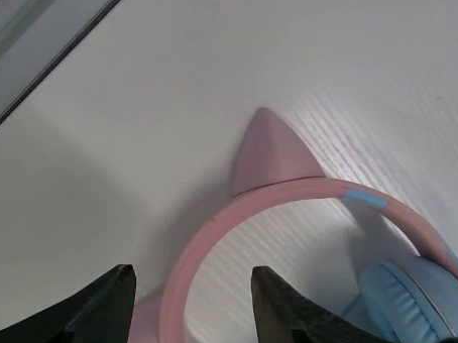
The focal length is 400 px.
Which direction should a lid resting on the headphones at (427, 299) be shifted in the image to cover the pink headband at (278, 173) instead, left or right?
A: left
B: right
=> A
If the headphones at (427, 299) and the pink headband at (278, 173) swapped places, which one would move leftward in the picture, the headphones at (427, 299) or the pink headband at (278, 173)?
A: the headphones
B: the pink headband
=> A
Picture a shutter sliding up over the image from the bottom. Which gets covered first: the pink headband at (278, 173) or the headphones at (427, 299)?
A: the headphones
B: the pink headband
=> A
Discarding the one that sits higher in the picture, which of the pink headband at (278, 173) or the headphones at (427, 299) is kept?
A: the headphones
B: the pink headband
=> A
